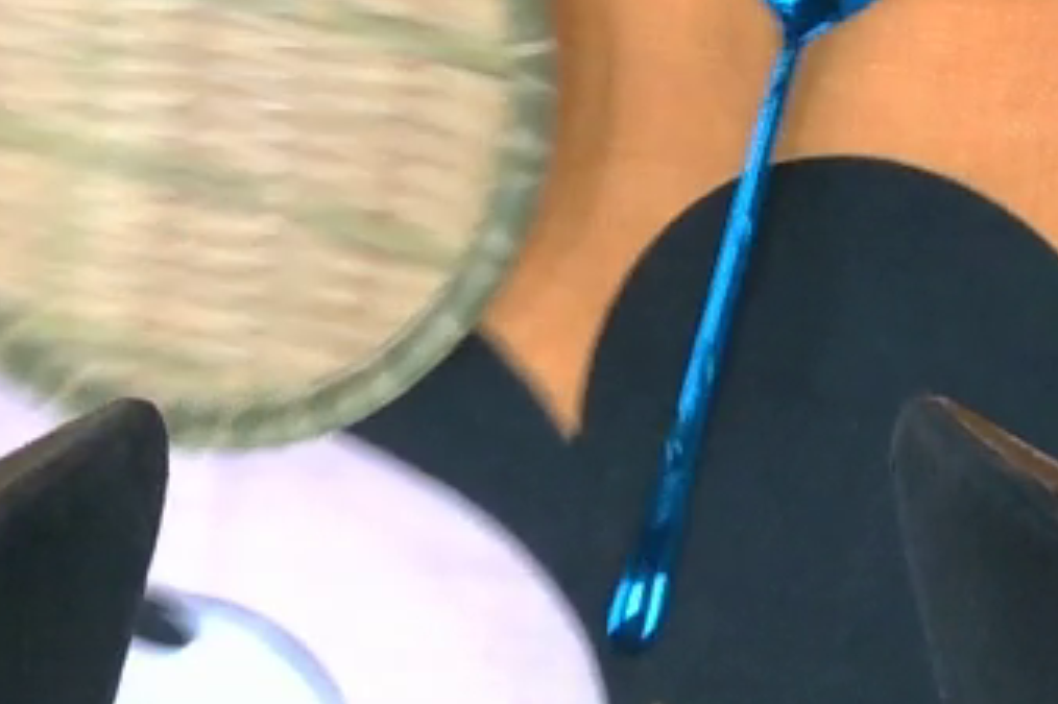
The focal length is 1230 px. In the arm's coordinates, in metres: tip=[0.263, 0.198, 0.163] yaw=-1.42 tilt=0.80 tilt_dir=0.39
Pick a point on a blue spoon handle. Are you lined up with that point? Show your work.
Blue spoon handle: at (636, 608)
Spot straight below the gripper: (678, 288)
Gap right in the picture: about -0.010 m
Gap up in the picture: about -0.079 m
Picture right, in the arm's axes = (cos(yaw), sin(yaw)) = (cos(-1.42), sin(-1.42)) = (0.150, -0.989)
Picture up, in the arm's axes = (-sin(yaw), cos(yaw)) = (0.989, 0.150)
Move = gap right * picture right + gap up * picture up = -0.010 * (0.150, -0.989) + (-0.079) * (0.989, 0.150) = (-0.080, -0.002) m
New position = tip + move = (0.263, 0.198) + (-0.080, -0.002) = (0.183, 0.196) m
Distance to move = sqrt((-0.080)^2 + (-0.002)^2) = 0.080 m
Lined up (within 0.02 m)? 0.080 >= 0.02, so no
